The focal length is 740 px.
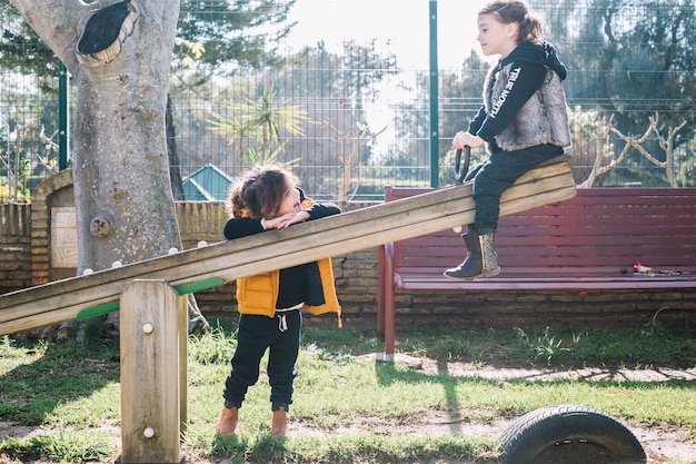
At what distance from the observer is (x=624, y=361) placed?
5559mm

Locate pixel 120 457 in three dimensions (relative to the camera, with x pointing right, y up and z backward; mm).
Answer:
(-945, -938, -3076)

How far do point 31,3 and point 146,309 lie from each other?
390cm

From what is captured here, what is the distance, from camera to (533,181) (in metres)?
3.20

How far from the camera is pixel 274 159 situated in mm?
8102

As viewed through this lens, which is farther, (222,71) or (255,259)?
(222,71)

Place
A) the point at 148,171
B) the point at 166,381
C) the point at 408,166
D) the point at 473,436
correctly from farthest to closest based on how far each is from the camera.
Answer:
the point at 408,166 → the point at 148,171 → the point at 473,436 → the point at 166,381

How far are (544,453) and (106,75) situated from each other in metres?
4.16

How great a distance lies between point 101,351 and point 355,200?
9.94 feet

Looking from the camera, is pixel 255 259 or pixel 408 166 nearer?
pixel 255 259

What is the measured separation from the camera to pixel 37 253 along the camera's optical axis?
21.9ft

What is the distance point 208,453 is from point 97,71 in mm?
3309

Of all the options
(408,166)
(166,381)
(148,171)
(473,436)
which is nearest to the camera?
(166,381)

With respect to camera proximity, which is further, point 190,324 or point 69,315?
point 190,324

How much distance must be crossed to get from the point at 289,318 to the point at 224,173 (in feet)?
14.3

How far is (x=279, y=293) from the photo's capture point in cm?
360

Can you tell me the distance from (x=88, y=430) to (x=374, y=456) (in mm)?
1525

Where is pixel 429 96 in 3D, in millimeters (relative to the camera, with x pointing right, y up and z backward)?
(797, 1322, -7215)

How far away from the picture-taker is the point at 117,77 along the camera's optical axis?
217 inches

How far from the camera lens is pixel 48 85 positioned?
7531 millimetres

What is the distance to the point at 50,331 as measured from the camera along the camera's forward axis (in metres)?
5.93

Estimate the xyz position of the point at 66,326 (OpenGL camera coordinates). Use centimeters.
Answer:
(-224, -75, -589)

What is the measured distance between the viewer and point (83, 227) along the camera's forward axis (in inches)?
224
